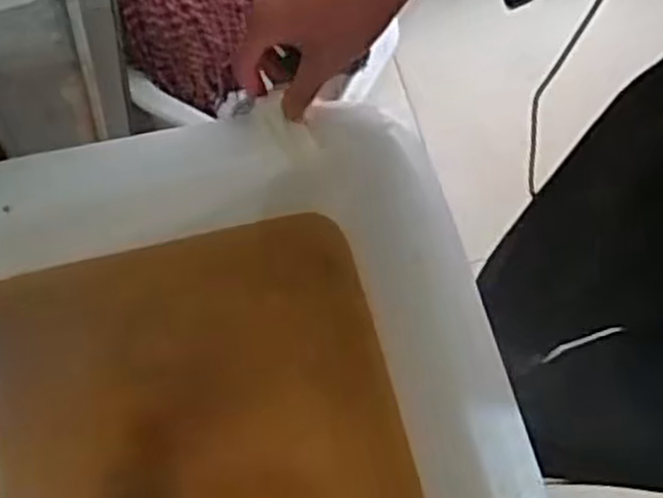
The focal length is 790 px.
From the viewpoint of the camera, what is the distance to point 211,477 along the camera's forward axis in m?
0.673

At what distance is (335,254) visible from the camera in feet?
2.448

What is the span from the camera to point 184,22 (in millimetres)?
1109

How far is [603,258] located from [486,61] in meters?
0.811

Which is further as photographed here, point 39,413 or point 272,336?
point 272,336

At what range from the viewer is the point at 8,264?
0.642 m

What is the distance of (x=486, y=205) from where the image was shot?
1.432 m

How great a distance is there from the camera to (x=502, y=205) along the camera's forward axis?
1427 millimetres

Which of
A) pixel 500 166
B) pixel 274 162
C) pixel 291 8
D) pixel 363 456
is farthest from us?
pixel 500 166

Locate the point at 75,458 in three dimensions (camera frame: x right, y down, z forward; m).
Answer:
(-0.220, 0.181, 0.649)

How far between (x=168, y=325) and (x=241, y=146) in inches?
7.48

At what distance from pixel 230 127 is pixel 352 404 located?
0.275m

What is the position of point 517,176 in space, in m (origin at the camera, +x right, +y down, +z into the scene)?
(0.314, -0.122, 1.423)

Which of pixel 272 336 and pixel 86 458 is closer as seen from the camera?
pixel 86 458

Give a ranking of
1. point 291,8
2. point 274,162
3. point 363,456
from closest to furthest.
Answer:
1. point 291,8
2. point 274,162
3. point 363,456

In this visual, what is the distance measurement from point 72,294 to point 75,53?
21.7cm

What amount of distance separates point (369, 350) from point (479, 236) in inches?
29.07

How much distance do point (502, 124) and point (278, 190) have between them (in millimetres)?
815

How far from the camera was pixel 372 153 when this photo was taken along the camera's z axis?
0.635 meters

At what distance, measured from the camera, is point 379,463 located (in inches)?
27.42

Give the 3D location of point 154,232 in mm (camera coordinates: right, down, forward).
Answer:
(-154, -15, 675)

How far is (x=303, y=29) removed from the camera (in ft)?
1.865
